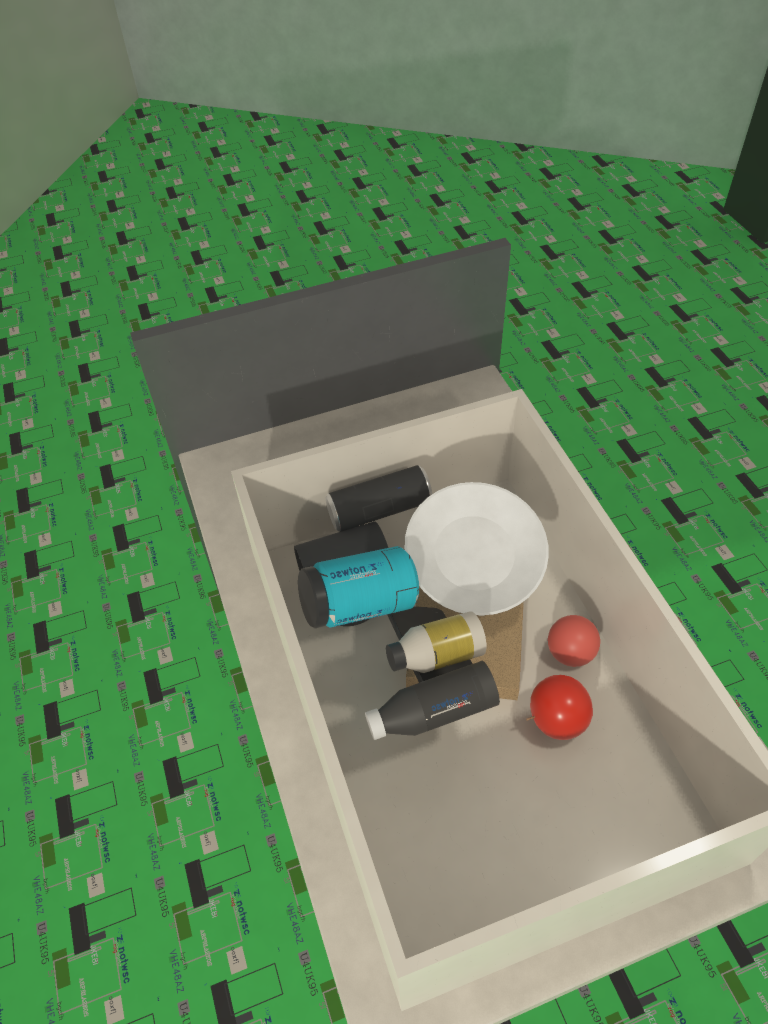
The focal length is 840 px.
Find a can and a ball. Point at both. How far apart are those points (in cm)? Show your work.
Can: at (378, 498), depth ~ 108.4 cm
Ball: at (574, 640), depth ~ 100.9 cm
Difference in the image plane ~ 29.2 cm
Depth difference = 108.4 - 100.9 = 7.5 cm
Total distance = sqrt(difference in the image plane**2 + depth difference**2) = sqrt(29.2**2 + 7.5**2) = 30.1 cm
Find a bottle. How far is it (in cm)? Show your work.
Pixel: (436, 702)
Opposite edges: (369, 726), (494, 681)
Span in pixels = sqrt((494 - 369)**2 + (726 - 681)**2) = 133 px
True span ~ 13.9 cm
Distance from the camera = focal length * true span / span in pixels = 840 * 13.9 / 133 = 87.8 cm
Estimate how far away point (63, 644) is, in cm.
211.9
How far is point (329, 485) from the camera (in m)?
1.121
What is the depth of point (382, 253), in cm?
311.3
